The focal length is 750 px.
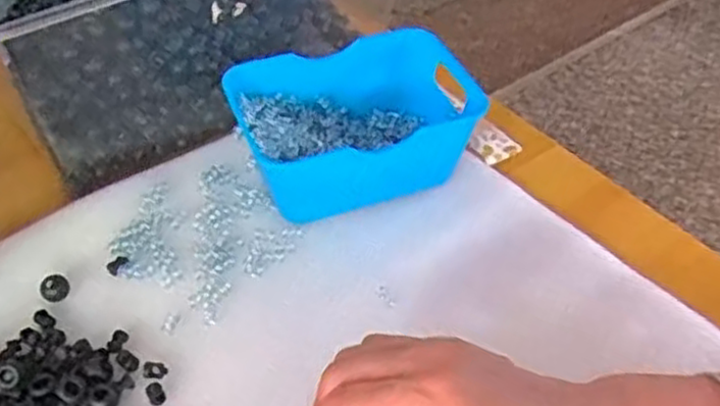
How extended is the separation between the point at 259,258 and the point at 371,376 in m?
0.181

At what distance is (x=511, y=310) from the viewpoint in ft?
1.431

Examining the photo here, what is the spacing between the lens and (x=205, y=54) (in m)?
0.534

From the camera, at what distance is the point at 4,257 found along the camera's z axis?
1.486 ft

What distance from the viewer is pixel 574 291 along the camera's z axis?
447 mm

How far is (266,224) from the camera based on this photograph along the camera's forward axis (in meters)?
0.481

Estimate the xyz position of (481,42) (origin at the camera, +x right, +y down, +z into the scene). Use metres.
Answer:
(0.251, -0.330, 1.552)

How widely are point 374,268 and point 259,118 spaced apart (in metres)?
0.122

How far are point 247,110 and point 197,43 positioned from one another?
0.086m

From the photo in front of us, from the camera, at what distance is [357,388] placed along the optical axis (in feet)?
0.968

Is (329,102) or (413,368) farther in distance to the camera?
(329,102)

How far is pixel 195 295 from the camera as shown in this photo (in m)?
0.442

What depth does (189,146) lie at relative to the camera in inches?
21.77

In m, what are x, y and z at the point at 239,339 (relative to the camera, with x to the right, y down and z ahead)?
(-0.068, 0.076, 0.424)

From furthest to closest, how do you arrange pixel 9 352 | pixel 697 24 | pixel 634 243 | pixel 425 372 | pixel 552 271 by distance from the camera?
pixel 697 24 → pixel 634 243 → pixel 552 271 → pixel 9 352 → pixel 425 372

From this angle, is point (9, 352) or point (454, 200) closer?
point (9, 352)

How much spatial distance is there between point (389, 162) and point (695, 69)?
1.228 metres

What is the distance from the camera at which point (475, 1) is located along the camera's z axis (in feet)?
5.390

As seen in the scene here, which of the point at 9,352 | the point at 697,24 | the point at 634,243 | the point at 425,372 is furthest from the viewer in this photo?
the point at 697,24

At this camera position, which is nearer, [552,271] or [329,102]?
[552,271]

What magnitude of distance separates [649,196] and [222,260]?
0.964 metres

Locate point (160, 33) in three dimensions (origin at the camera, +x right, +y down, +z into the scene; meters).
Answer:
(-0.142, -0.121, 0.536)

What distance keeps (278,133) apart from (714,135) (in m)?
1.116
